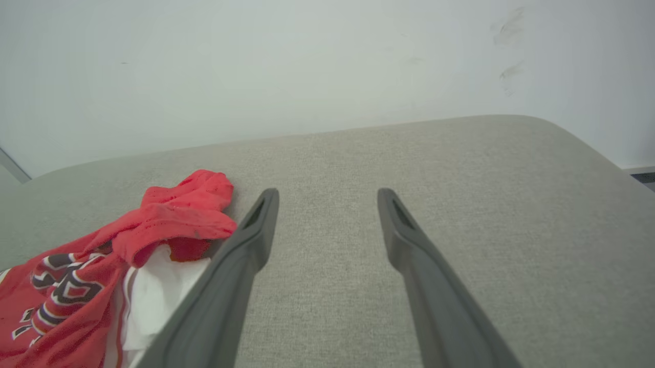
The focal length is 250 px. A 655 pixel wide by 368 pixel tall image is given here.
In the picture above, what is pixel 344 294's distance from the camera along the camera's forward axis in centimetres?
20.9

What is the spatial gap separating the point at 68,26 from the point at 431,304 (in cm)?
84.1

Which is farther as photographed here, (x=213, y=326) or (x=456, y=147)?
(x=456, y=147)

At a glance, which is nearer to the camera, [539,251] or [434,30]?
[539,251]

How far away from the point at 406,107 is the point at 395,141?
23.9 centimetres

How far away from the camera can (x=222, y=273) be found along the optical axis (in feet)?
0.231

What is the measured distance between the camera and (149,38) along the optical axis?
20.67 inches

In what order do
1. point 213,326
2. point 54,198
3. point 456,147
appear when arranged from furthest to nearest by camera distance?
point 54,198
point 456,147
point 213,326

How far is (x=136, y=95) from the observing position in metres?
0.604

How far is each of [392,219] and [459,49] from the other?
0.570m

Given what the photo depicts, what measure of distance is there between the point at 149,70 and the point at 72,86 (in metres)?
0.233

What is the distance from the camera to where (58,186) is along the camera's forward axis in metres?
0.452

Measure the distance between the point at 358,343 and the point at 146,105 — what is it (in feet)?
2.356

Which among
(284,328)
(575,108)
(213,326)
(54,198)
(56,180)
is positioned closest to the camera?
(213,326)

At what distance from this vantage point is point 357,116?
0.609 meters

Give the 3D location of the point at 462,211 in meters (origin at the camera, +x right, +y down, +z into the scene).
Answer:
(0.144, 0.032, 0.261)

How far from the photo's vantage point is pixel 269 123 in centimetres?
63.0

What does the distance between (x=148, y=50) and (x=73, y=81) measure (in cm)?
24.1

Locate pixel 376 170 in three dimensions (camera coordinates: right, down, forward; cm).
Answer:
(6.8, -1.4, 33.2)

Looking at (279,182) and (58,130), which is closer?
(279,182)

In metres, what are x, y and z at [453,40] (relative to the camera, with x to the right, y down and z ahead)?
(0.261, -0.288, 0.501)

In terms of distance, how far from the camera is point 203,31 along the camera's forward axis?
514 mm

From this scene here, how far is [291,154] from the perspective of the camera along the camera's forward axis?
402mm
